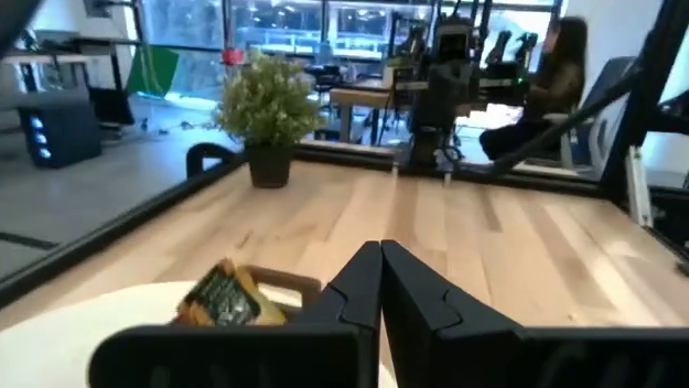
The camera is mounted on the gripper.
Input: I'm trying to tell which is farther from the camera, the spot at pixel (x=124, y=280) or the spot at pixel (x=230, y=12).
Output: The spot at pixel (x=230, y=12)
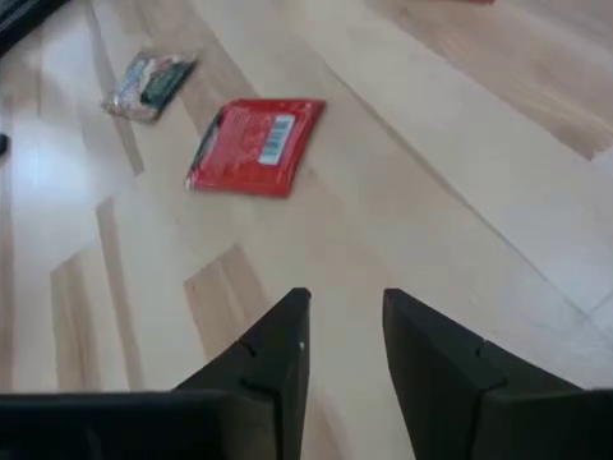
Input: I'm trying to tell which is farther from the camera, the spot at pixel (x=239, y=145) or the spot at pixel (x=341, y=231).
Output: The spot at pixel (x=239, y=145)
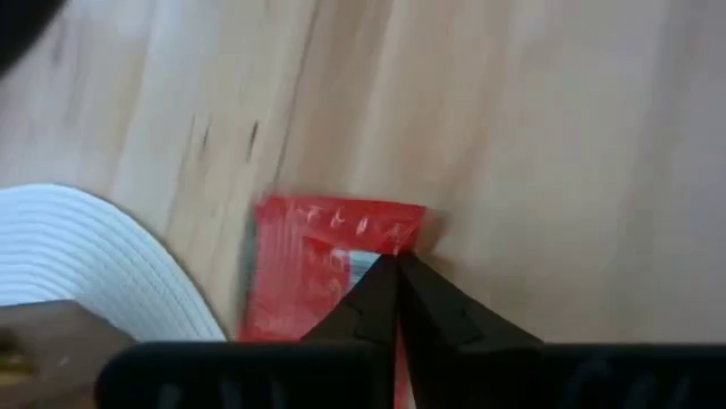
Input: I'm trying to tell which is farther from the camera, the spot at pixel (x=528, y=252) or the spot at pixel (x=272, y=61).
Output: The spot at pixel (x=272, y=61)
